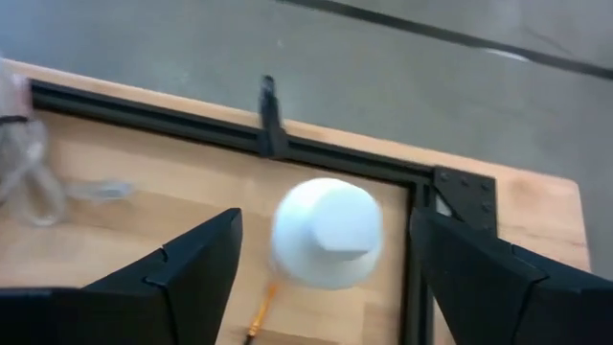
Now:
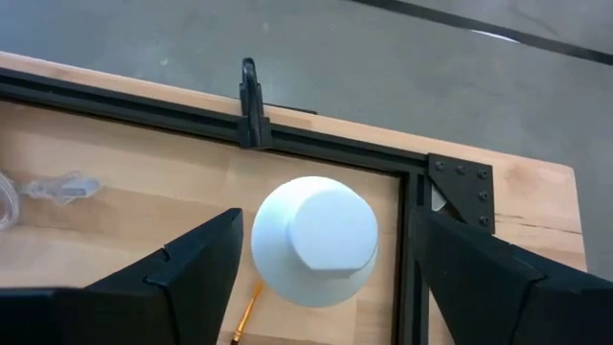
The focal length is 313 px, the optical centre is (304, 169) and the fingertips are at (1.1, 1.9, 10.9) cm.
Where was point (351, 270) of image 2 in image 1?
[358, 252]
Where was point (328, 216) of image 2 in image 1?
[341, 207]
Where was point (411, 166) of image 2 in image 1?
[418, 177]
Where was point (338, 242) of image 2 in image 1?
[350, 229]
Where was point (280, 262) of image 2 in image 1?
[300, 247]
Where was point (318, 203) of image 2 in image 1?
[332, 199]
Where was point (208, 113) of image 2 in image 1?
[231, 126]
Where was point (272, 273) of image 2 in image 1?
[292, 259]
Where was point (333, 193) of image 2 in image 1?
[345, 191]
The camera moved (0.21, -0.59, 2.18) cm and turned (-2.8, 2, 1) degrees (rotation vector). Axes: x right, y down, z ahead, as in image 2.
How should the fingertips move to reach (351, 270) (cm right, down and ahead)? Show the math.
Match in image 1: (358, 252)
Lens distortion: small
Without the rotation = (358, 252) rotated by (2.8, -2, -1) degrees = (348, 235)
Disparity in y = 235 − 270 = -35 px
Pixels from centre = 235 − 169 = 66 px
Depth = (focal length × move down − pixels from centre × move ahead) ÷ disparity = (313 × (-0.59) − 66 × 2.18) ÷ (-35) = (-184.67 − 143.88) ÷ (-35) = -328.55 ÷ (-35) = 9.4 cm
Right of the camera = (x − centre x) × depth ÷ focal length = (351 − 304) × 9.4 ÷ 313 = 1.4 cm
Down from the camera = (y − centre y) × depth ÷ focal length = (270 − 169) × 9.4 ÷ 313 = 3.0 cm
From the fingertips = (right, down, depth) − fingertips = (1.4, 3.0, 9.4) − (1.1, 1.9, 10.9) = (0.3, 1.1, -1.5) cm
Would the fingertips close on that exact spot? yes
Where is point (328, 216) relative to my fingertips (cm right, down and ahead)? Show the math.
Match in image 1: (341, 207)
Lens distortion: small
Without the rotation = (341, 207) rotated by (2.8, -2, -1) degrees = (330, 191)
Disparity in y = 191 − 216 = -25 px
Pixels from centre = 191 − 169 = 22 px
Depth = (focal length × move down − pixels from centre × move ahead) ÷ disparity = (313 × (-0.59) − 22 × 2.18) ÷ (-25) = (-184.67 − 47.96) ÷ (-25) = -232.63 ÷ (-25) = 9.3 cm
Right of the camera = (x − centre x) × depth ÷ focal length = (328 − 304) × 9.3 ÷ 313 = 0.7 cm
Down from the camera = (y − centre y) × depth ÷ focal length = (216 − 169) × 9.3 ÷ 313 = 1.4 cm
From the fingertips = (right, down, depth) − fingertips = (0.7, 1.4, 9.3) − (1.1, 1.9, 10.9) = (-0.4, -0.5, -1.6) cm
Would the fingertips close on that exact spot? maybe
